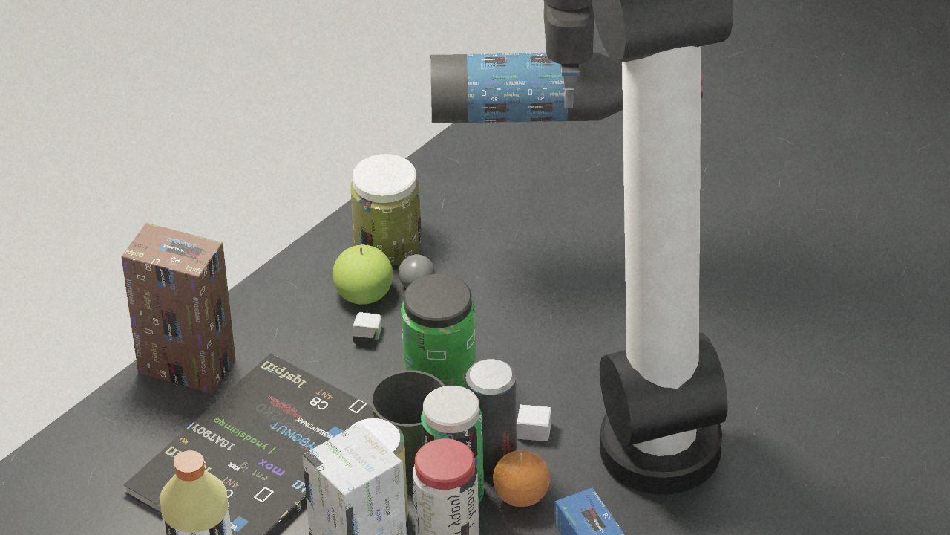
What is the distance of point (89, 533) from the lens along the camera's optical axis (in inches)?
111.09

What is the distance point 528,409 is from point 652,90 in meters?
0.495

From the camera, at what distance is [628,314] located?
2754 mm

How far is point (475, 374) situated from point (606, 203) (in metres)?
0.471

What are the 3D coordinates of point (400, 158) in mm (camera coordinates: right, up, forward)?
(-87, 127, 3090)

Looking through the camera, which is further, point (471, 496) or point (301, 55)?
point (301, 55)

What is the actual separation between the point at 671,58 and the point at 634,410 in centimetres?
42.4

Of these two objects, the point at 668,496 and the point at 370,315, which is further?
the point at 370,315

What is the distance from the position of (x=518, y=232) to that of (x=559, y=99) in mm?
296

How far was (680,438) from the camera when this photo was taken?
2.831 metres

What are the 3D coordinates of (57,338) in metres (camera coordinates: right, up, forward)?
(-0.626, -0.106, 3.968)

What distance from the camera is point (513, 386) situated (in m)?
2.793

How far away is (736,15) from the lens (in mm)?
3470

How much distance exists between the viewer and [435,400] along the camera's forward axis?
2.763 m

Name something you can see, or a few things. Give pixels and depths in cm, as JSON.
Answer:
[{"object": "block", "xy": [534, 423], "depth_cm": 289.3}, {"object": "jar", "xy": [445, 489], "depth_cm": 270.0}]

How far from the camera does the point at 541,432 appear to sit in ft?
9.510

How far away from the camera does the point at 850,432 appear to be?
291.2 centimetres

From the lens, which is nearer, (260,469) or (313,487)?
(313,487)
